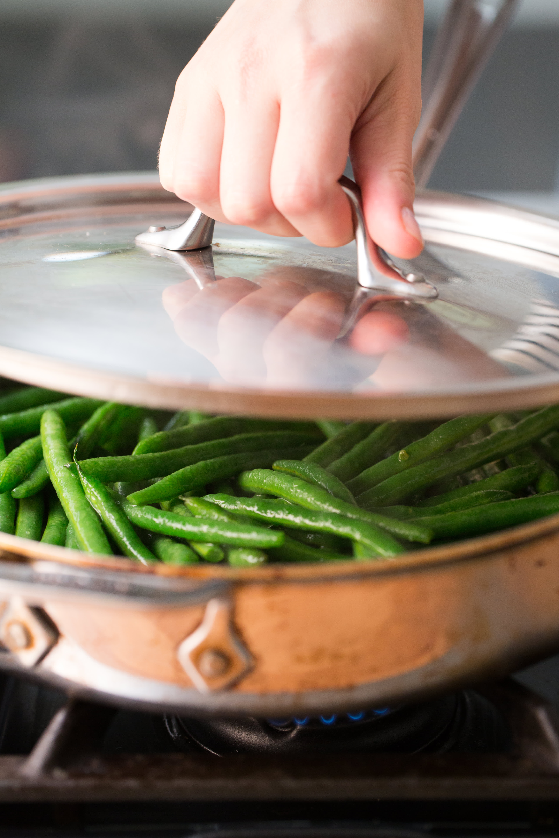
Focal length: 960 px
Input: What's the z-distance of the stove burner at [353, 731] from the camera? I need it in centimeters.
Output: 34.7 cm.
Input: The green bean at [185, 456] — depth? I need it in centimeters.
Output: 38.0 cm.
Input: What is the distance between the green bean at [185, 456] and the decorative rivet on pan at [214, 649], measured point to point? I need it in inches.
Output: 4.6 in.
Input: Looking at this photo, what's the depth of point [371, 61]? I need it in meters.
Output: 0.306 m.
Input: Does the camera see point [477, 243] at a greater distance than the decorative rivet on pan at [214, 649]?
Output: Yes.
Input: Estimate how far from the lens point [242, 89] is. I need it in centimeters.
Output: 30.4 cm.
